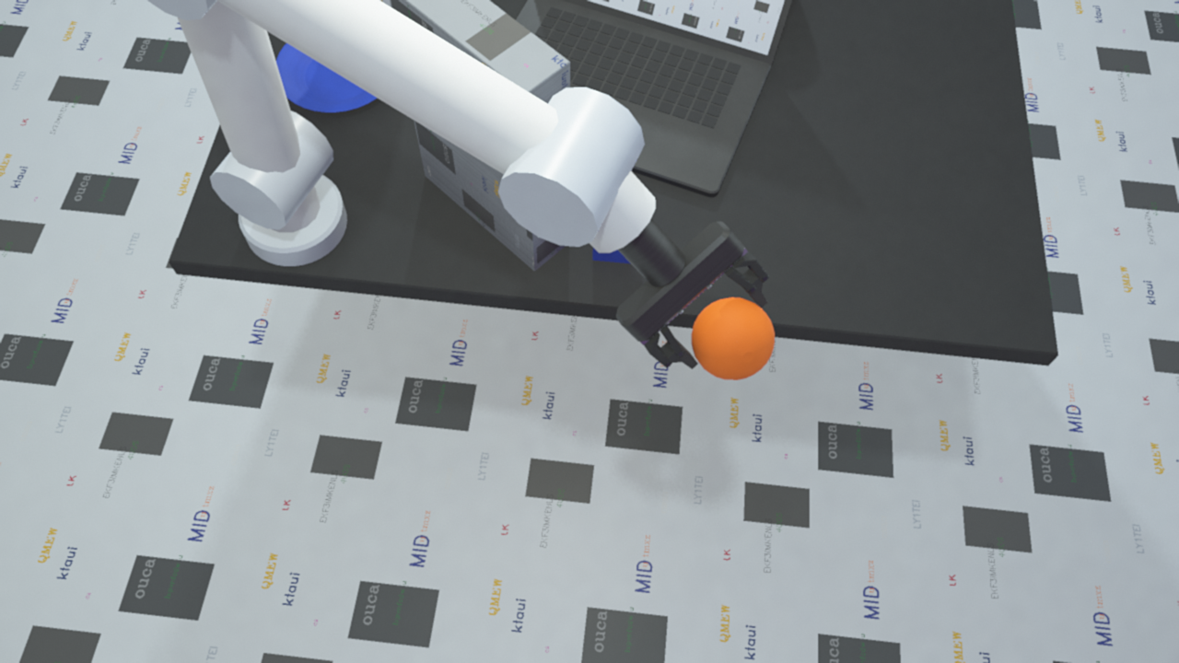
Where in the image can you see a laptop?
(671, 72)

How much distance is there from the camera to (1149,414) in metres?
1.876

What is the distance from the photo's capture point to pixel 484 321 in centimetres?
194.4

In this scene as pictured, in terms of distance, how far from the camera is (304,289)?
1972 millimetres

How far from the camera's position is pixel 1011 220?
3.876 feet

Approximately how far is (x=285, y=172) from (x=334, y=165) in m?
0.178

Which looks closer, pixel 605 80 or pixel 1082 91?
pixel 605 80

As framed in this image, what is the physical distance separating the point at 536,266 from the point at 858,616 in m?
0.938

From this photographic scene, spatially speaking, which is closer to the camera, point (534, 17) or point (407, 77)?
point (407, 77)

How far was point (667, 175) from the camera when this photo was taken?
1.189 m

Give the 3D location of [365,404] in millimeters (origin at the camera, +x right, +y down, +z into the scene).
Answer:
(-416, 136, 1855)

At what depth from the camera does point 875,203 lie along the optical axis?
1189 millimetres

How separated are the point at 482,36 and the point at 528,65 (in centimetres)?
5.5

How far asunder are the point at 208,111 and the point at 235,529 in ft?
3.146

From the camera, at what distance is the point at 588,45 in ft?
4.215

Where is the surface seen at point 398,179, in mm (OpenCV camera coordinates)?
(-228, -182, 1193)

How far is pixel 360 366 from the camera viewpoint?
1.893 metres

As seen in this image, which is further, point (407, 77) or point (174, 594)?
point (174, 594)
